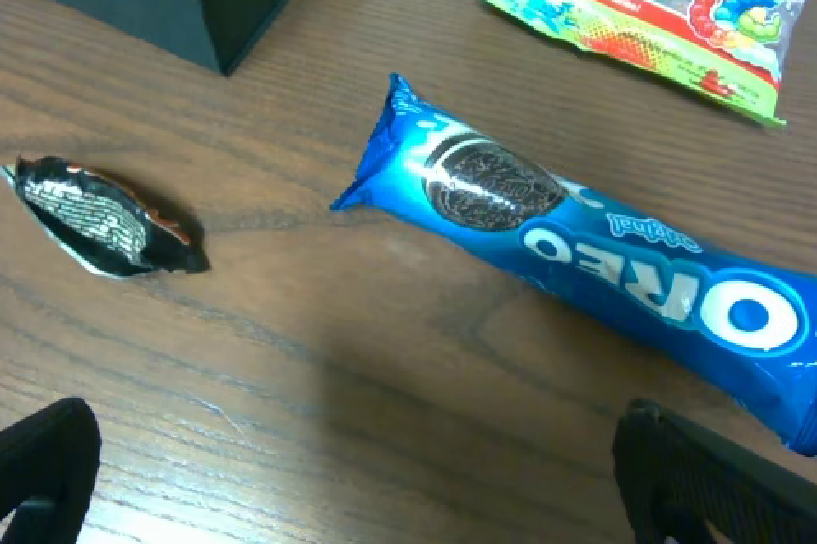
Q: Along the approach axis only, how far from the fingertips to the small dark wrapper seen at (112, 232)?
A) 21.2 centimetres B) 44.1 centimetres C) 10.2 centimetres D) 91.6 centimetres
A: C
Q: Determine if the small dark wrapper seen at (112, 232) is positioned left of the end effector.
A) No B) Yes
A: B
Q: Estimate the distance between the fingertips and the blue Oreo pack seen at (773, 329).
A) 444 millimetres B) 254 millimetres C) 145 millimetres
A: C
